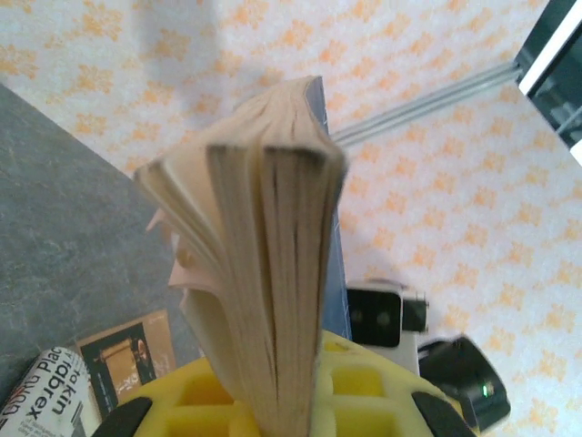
Prompt: Tell me the distance from the viewpoint to the surface at (572,121). (in cm) Digits only.
Response: 231.6

Prompt: Range to the surface at (349,306) (cm)? Digits only.
Response: 25.5

Prompt: How far does the surface at (491,81) lie from the point of view of this shot (cm)? Digits only.
Response: 88.2

Prompt: The surface at (465,20) is how far from the camera (cm)? Digits only.
Response: 69.3

Prompt: Which is nearer to the camera, would you say: the surface at (360,159) or the surface at (88,59)?
Response: surface at (88,59)

Prompt: What's the distance between the surface at (88,59) and the surface at (349,306) (cm)? Digits only.
Response: 48.5

Prompt: How far from the camera would you say the surface at (215,41) is (cm)? Digits only.
Response: 53.7

